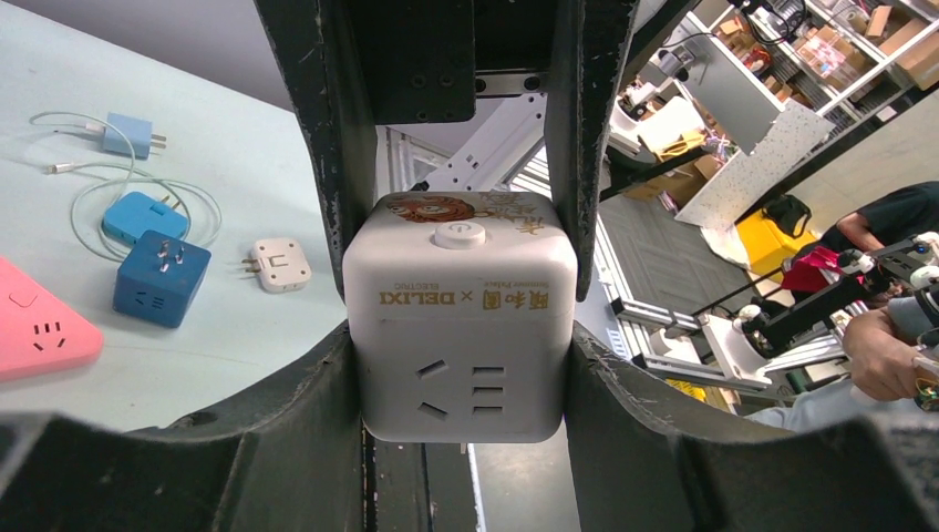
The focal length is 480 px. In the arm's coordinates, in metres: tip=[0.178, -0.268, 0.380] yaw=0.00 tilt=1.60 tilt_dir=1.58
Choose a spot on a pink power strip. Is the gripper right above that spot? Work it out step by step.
Pink power strip: at (50, 340)
Spot straight below the gripper: (467, 327)
Gap right in the image ≈ -0.186 m
Gap up in the image ≈ 0.123 m, after correcting for the viewing angle (in raw pixels, the point is below the landing spot)
Image right, in the arm's axes = (cos(yaw), sin(yaw)) = (cos(0.00), sin(0.00)) = (1.000, 0.000)
Image up, in the arm's axes = (-sin(yaw), cos(yaw)) = (0.000, 1.000)
Move = gap right × image right + gap up × image up = -0.186 × (1.000, 0.000) + 0.123 × (0.000, 1.000) = (-0.186, 0.123) m
Goal = tip + move = (0.178, -0.268) + (-0.186, 0.123) = (-0.008, -0.145) m
Length of the move = √((-0.186)² + 0.123²) = 0.223 m
Lined up (within 0.02 m)? 0.223 ≥ 0.02, so no
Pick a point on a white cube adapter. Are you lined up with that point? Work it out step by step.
White cube adapter: at (461, 261)
Spot straight below the gripper: (467, 327)
Gap right in the image ≈ -0.024 m
Gap up in the image ≈ -0.011 m, after correcting for the viewing angle (in raw pixels, the point is above the landing spot)
Image right, in the arm's axes = (cos(yaw), sin(yaw)) = (cos(0.00), sin(0.00)) = (1.000, 0.000)
Image up, in the arm's axes = (-sin(yaw), cos(yaw)) = (0.000, 1.000)
Move = gap right × image right + gap up × image up = -0.024 × (1.000, 0.000) + (-0.011) × (0.000, 1.000) = (-0.024, -0.011) m
Goal = tip + move = (0.178, -0.268) + (-0.024, -0.011) = (0.154, -0.279) m
Length of the move = √((-0.024)² + (-0.011)²) = 0.026 m
Lined up (within 0.02 m)? 0.026 ≥ 0.02, so no
